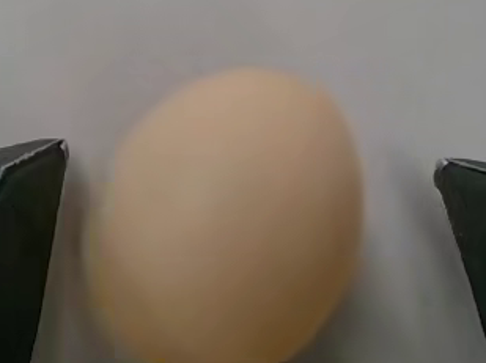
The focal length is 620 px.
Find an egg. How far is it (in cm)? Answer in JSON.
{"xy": [224, 234], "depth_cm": 7.9}
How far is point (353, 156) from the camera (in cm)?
9.7
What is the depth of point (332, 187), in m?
0.09
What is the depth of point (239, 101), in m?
0.09
